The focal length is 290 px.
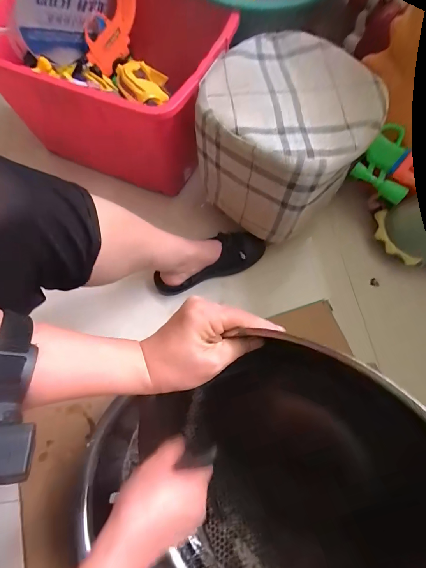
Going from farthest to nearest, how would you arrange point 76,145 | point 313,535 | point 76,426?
point 76,145
point 76,426
point 313,535

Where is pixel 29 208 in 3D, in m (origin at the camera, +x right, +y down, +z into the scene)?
(-0.165, -0.068, 0.263)

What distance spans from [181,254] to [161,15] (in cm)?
45.8

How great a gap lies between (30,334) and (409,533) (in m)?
0.400

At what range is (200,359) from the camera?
248 millimetres

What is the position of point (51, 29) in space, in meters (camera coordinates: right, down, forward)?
(-0.310, -0.487, 0.559)

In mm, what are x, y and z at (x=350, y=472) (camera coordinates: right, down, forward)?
(164, 224, 348)

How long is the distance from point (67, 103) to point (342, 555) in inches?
30.16

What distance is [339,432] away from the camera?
0.368m

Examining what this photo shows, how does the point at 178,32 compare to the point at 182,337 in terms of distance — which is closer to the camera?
the point at 182,337

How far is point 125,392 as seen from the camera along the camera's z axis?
248 mm

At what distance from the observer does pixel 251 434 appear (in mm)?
403

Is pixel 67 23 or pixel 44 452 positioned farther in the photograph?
pixel 67 23

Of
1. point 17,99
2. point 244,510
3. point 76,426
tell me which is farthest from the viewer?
point 17,99

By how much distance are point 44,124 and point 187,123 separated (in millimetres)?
363

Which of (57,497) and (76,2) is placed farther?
(76,2)

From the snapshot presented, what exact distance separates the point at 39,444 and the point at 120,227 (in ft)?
1.392

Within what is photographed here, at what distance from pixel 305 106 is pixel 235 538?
1.980 feet

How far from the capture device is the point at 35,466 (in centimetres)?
50.2

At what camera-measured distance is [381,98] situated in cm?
45.3

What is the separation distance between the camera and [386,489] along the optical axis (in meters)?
0.321

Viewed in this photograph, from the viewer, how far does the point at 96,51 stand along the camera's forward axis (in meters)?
0.644

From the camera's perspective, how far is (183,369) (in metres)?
0.247
